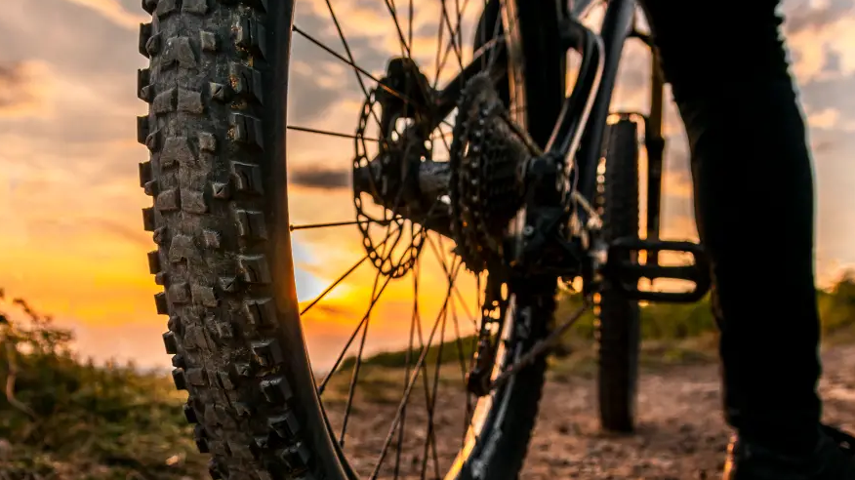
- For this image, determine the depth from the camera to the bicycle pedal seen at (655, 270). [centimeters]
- 111.9 centimeters from the camera.
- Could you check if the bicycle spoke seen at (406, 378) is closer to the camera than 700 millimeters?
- Nope.
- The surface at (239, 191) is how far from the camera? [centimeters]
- Depth: 76.6 centimeters.
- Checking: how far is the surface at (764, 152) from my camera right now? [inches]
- 43.7 inches from the camera.
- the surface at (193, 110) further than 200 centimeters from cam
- Nope.
